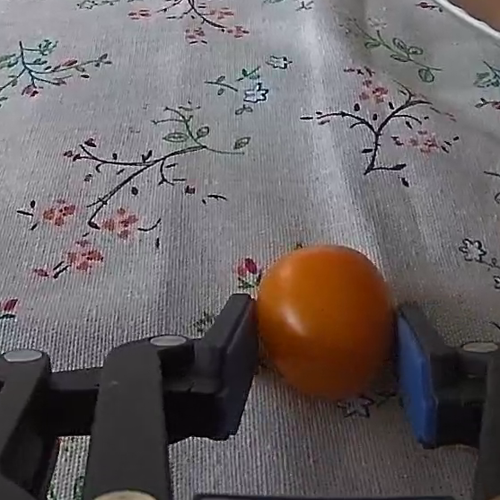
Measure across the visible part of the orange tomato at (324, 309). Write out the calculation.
Real size ≈ 3.4 cm
Endpoints: (317, 246), (336, 401)
Size in pixels = √((336 − 317)² + (401 − 246)²) = 156 px
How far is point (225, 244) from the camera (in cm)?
18.2
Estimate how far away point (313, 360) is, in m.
0.130
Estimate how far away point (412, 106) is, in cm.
22.9
